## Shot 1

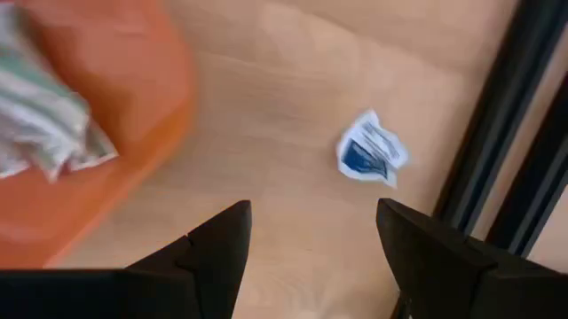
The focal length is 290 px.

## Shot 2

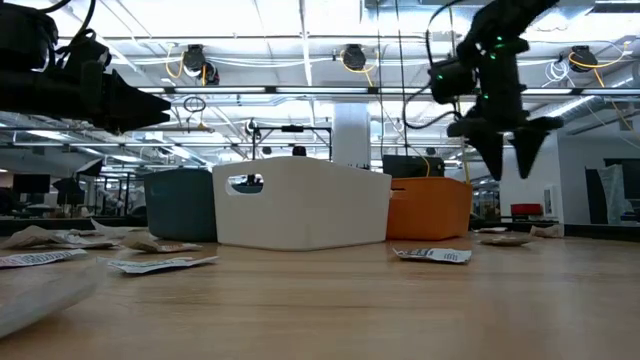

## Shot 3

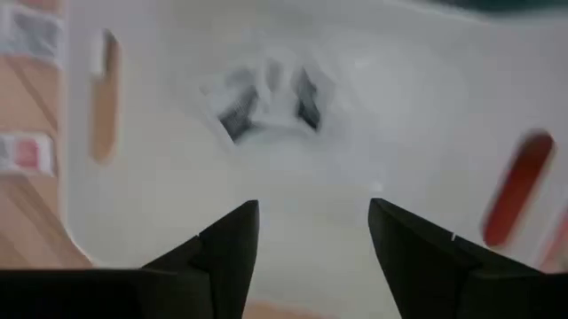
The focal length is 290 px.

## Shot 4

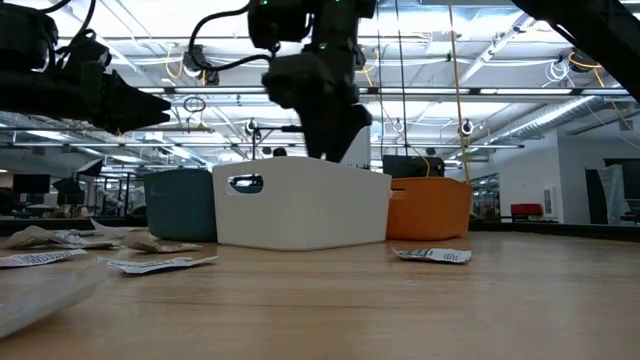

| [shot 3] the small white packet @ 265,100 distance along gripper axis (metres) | 0.076 |
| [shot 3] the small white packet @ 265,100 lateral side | left |
